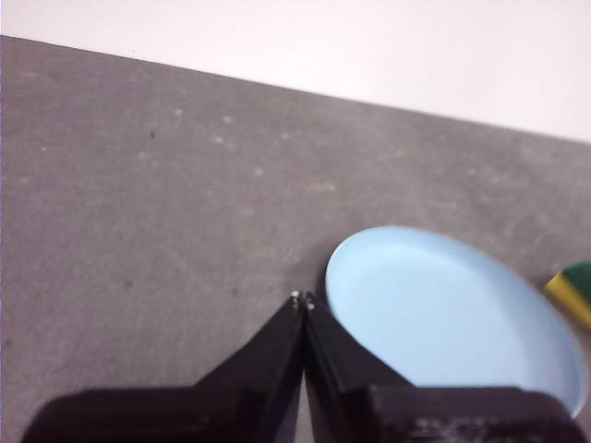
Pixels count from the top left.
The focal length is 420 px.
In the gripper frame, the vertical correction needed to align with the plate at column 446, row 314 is twelve centimetres down.
